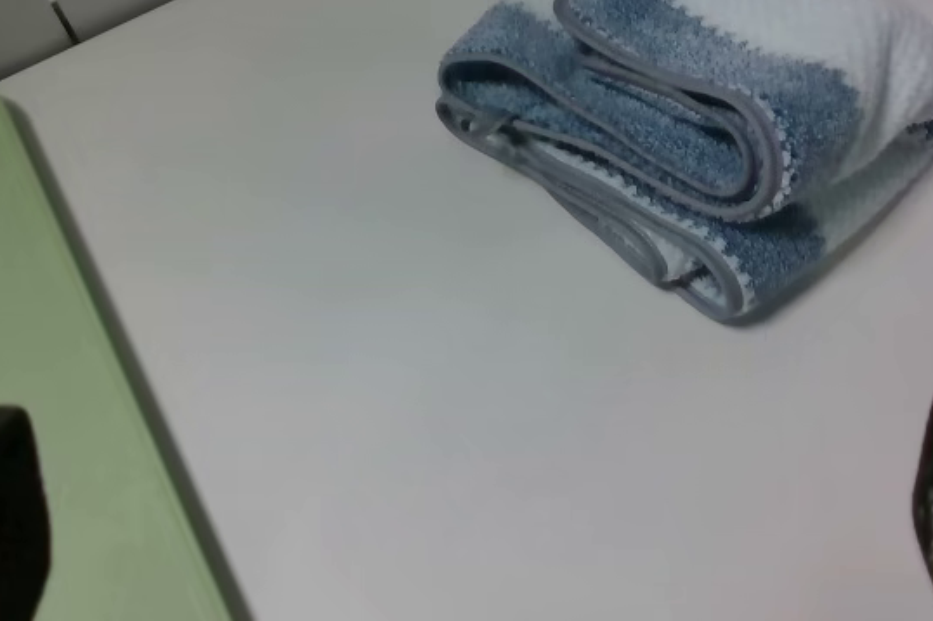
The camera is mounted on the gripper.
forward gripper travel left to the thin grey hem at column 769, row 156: 286mm
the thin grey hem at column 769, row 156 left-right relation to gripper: Right
